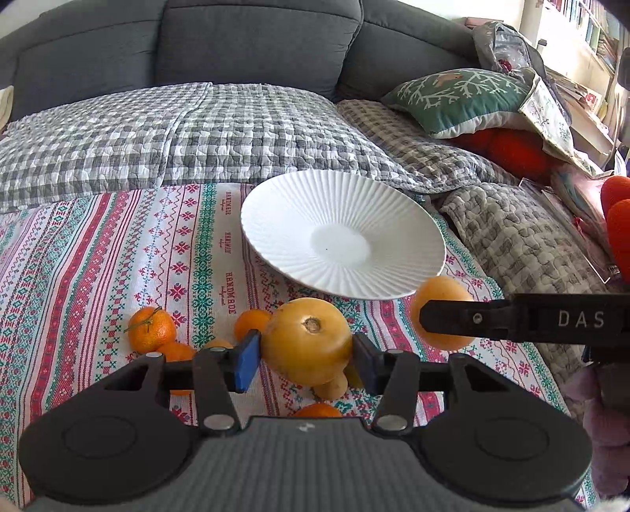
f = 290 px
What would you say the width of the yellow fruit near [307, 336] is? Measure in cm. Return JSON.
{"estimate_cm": 4.5}
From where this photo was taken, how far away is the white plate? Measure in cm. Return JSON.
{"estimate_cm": 33.2}
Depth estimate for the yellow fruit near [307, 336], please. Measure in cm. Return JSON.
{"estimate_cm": 14.1}
